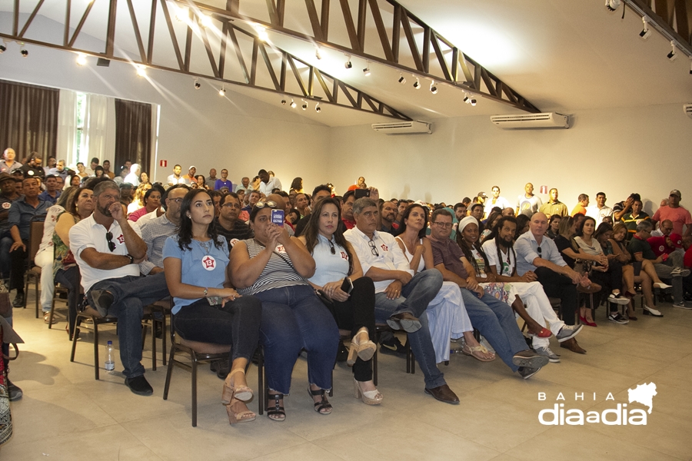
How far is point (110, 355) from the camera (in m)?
3.533
